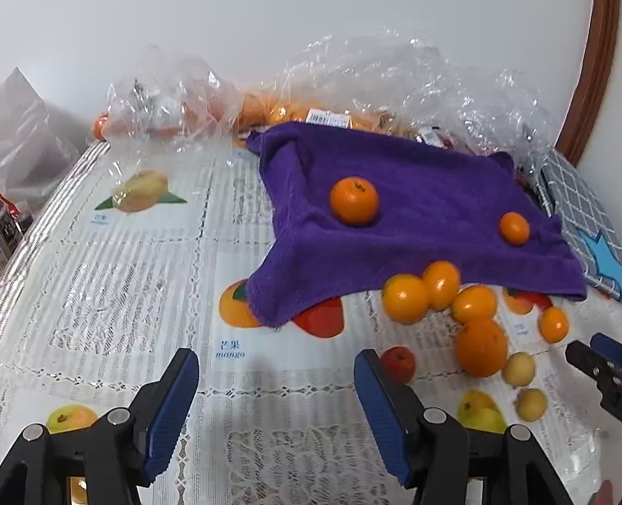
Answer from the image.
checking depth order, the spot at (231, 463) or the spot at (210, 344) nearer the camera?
spot at (231, 463)
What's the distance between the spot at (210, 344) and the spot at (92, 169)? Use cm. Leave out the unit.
26.8
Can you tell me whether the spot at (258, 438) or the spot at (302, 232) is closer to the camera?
spot at (258, 438)
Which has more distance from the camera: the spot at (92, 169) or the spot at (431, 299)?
spot at (92, 169)
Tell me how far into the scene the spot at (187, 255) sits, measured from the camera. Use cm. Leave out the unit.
21.9
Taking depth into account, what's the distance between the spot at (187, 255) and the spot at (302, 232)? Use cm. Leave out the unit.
9.0
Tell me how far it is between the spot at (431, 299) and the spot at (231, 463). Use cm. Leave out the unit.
16.9
